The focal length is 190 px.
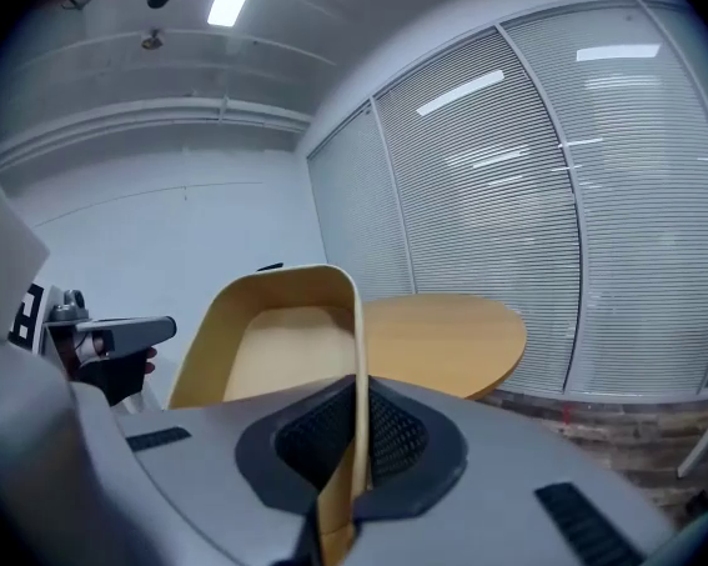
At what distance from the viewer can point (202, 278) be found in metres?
1.591

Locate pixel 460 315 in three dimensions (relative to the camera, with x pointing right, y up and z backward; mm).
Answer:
(462, -142, -746)

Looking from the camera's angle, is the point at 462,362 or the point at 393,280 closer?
the point at 462,362

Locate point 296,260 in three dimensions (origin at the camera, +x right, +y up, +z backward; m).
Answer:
(-0.655, 0.256, -2.108)

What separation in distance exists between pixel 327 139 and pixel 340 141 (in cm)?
23.1

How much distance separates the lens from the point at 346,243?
1.901 m

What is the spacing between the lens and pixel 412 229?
1.311 meters

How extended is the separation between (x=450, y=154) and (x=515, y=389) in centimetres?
162.7

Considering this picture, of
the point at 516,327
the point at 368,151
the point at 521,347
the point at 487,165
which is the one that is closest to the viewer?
the point at 521,347

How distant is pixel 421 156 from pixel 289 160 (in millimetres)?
1836

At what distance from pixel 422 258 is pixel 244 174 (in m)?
2.132

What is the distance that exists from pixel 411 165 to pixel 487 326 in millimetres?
1164

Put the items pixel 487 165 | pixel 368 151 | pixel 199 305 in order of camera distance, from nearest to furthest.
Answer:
pixel 487 165 → pixel 368 151 → pixel 199 305

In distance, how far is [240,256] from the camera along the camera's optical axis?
1801mm

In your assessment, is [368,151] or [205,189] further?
[205,189]

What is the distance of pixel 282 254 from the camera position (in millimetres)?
2039

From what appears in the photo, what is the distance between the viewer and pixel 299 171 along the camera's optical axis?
7.268 feet

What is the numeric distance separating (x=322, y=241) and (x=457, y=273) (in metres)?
1.567

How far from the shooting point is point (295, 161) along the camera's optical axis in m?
2.214

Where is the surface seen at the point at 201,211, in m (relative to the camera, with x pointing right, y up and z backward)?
(-1.563, 0.728, -1.593)

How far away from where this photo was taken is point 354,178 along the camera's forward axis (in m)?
1.609

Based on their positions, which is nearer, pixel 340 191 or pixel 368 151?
pixel 368 151

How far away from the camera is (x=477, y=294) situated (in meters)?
1.069
